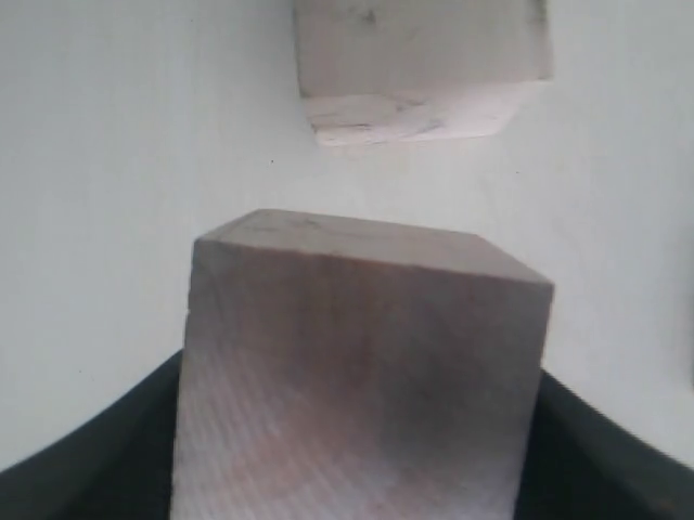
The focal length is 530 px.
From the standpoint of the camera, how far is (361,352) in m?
0.08

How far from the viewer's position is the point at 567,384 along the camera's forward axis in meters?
0.24

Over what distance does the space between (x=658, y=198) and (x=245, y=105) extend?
0.626 feet

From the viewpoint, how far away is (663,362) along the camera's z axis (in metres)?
0.24

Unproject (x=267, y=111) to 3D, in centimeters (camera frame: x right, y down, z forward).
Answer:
(-3.6, -5.9, 24.8)

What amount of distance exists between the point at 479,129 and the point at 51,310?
212mm

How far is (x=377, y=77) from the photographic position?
169 mm

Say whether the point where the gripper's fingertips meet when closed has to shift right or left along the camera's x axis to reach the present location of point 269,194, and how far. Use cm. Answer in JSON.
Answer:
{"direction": "left", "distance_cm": 3.5}

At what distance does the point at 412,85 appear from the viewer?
6.63 inches

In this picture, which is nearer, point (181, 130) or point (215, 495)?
point (215, 495)

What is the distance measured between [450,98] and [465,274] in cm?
11.1

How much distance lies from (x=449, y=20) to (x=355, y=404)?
131mm

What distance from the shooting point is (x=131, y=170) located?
9.85 inches

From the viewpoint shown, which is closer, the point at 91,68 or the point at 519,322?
the point at 519,322

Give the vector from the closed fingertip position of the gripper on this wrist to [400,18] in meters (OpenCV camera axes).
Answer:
(0.018, -0.101, 0.049)

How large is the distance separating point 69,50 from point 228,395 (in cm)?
23.1

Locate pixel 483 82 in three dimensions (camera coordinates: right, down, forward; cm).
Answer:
(4.3, -4.8, 16.7)

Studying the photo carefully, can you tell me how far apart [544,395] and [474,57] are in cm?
11.1

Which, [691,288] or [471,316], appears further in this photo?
[691,288]

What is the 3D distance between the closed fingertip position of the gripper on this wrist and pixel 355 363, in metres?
0.04

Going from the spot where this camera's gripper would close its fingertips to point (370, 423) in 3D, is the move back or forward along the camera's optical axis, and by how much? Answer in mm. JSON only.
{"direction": "back", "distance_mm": 37}

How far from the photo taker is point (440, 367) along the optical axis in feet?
0.27

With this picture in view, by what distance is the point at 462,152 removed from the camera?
0.799 feet

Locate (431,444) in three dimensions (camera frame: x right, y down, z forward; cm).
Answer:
(1.3, 3.2, 8.4)

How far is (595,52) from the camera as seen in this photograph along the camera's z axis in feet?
0.80
